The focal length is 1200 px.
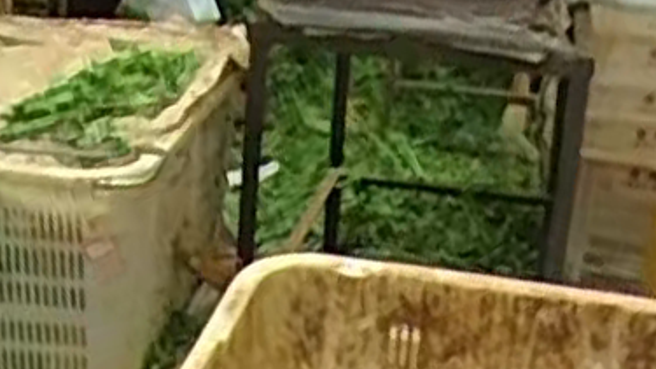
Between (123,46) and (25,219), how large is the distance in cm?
61.4

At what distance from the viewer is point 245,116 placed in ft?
7.77

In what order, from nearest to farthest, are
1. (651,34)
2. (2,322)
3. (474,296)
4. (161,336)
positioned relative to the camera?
(474,296) → (2,322) → (161,336) → (651,34)

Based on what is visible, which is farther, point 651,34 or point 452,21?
point 651,34

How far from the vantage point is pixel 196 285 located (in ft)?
5.76

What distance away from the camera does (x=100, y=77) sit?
1.82m

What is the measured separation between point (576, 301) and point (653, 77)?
6.060 feet

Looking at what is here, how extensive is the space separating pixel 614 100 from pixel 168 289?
4.965 ft

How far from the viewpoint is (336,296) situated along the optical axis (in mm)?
1162

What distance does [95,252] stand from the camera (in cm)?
143.6

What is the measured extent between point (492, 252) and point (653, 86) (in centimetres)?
55.6

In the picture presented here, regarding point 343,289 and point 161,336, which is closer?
point 343,289

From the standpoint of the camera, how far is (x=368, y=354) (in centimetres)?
118.0

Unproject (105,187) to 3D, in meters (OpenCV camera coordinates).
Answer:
(-0.256, 0.004, 1.380)

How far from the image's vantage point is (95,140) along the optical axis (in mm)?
1632

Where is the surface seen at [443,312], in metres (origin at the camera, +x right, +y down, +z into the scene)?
(0.111, 0.123, 1.151)

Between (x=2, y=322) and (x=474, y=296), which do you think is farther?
(x=2, y=322)

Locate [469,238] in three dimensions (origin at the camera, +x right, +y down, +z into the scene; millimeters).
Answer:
(350, 134, 2949)

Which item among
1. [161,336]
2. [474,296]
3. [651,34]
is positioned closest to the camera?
[474,296]

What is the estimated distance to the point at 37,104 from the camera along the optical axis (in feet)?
5.69

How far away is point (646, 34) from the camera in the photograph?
281.8cm

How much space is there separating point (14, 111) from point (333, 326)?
29.19 inches

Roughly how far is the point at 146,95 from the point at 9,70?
8.92 inches
